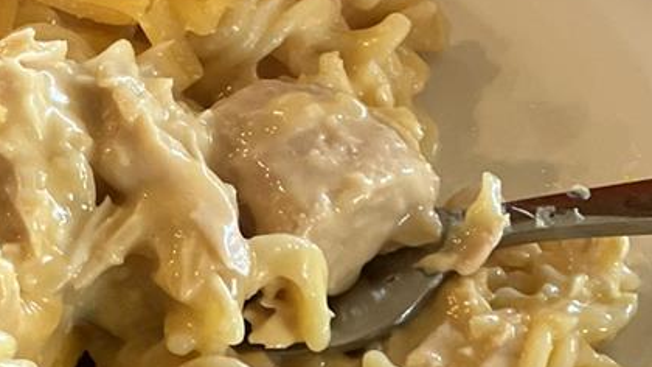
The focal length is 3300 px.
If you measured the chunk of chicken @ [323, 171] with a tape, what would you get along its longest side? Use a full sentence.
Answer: At full length, the chunk of chicken @ [323, 171] measures close to 40 mm.
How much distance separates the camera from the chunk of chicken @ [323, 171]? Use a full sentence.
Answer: The depth at the chunk of chicken @ [323, 171] is 505 mm.
